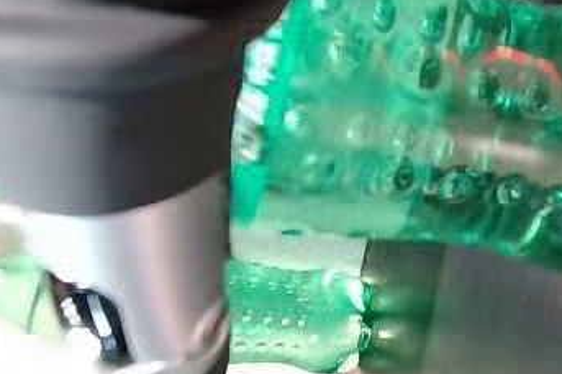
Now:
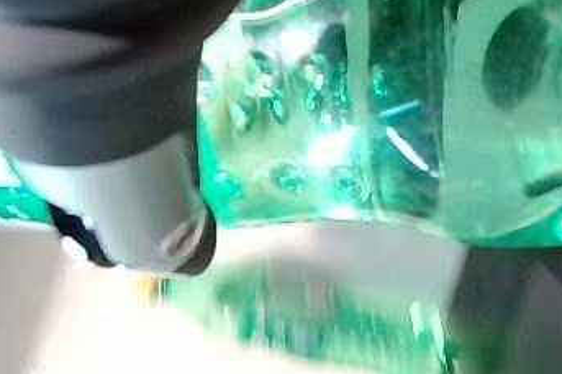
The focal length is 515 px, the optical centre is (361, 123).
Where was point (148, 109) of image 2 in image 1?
on the gripper
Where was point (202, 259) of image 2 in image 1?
on the gripper
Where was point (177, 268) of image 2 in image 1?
on the gripper
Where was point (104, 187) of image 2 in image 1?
on the gripper
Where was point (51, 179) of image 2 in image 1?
on the gripper
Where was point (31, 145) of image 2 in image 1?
on the gripper
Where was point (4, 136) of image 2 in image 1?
on the gripper
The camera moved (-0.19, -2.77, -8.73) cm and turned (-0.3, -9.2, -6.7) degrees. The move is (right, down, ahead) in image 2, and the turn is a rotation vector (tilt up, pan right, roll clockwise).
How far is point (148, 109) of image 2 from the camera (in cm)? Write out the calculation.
In image 1: it moves with the camera, so can't triangulate
Depth ≈ 6.6 cm
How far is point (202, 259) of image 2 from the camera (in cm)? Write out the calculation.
In image 1: it moves with the camera, so can't triangulate
Depth ≈ 9.7 cm
